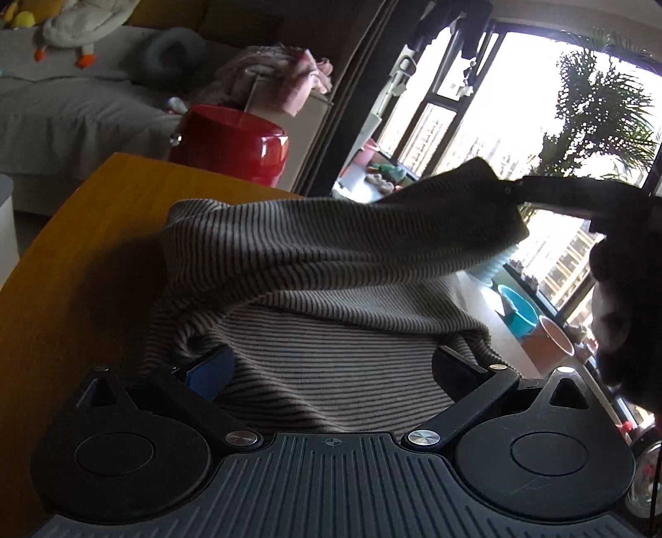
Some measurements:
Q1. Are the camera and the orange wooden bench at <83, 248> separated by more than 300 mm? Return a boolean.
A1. false

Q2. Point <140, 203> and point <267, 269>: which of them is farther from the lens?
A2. point <140, 203>

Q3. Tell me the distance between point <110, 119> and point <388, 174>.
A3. approximately 2977 mm

